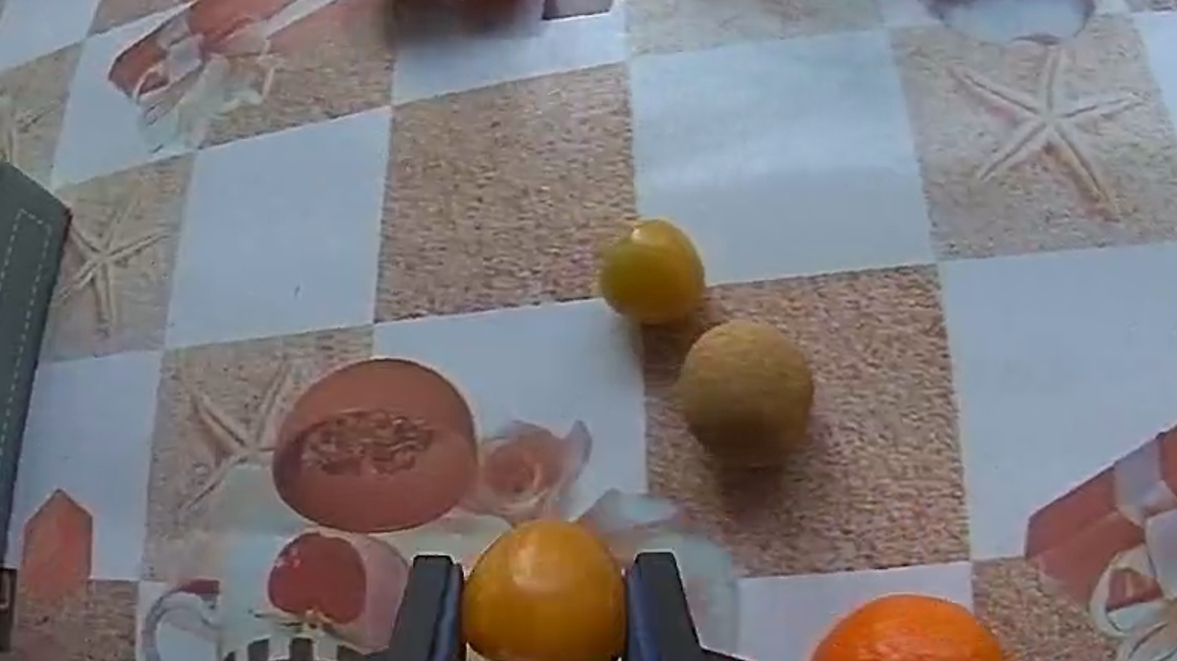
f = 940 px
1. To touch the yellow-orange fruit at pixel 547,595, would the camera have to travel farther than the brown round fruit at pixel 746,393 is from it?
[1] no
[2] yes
1
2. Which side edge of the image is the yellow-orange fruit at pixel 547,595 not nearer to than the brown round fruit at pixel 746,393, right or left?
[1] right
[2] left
1
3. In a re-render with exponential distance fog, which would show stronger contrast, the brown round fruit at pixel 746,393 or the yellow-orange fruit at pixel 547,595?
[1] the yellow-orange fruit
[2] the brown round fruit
1
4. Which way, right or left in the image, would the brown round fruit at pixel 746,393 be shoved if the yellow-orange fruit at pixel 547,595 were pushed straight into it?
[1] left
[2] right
2
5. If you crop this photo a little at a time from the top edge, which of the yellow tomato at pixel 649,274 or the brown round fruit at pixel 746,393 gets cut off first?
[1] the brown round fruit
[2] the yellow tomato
2
